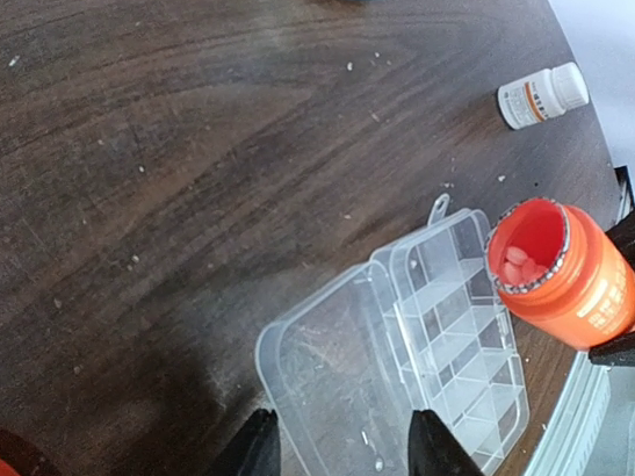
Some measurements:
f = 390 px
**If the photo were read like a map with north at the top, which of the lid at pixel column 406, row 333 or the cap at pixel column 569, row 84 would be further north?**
the cap

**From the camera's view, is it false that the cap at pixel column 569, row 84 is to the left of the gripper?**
yes

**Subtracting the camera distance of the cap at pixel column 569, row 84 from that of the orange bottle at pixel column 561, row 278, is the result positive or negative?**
negative

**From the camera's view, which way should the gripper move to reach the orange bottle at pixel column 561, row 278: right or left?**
right

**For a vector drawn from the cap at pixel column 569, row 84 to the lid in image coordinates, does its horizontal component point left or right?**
left

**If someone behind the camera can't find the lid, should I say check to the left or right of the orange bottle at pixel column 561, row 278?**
left

